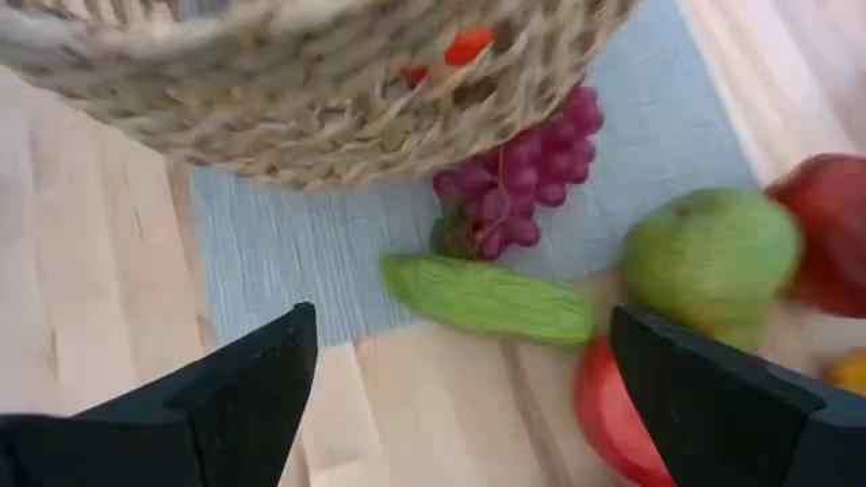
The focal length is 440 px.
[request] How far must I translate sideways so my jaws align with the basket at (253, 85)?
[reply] left: 5.9 centimetres
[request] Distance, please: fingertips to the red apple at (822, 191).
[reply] about 22.3 centimetres
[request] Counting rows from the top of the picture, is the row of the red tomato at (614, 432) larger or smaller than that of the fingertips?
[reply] larger
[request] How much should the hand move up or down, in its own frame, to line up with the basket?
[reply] up: 5.5 centimetres
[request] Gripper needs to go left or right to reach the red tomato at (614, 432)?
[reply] right
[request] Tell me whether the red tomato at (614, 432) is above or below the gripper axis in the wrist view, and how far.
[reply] down: 9.1 centimetres
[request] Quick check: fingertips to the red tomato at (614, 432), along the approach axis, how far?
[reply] about 5.8 centimetres
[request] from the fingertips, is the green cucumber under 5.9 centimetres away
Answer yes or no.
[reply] no
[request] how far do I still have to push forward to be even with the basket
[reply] about 3.1 centimetres
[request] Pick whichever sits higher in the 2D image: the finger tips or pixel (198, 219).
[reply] pixel (198, 219)
